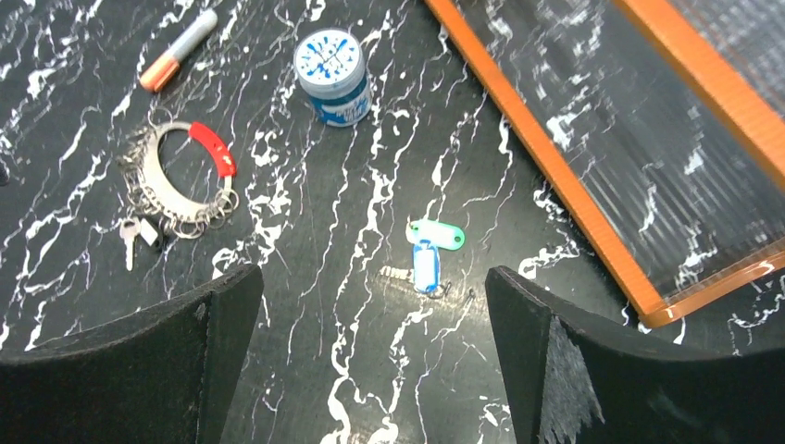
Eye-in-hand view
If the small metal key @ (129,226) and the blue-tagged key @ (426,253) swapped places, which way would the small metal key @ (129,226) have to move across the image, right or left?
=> right
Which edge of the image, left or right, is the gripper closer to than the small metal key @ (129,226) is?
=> right
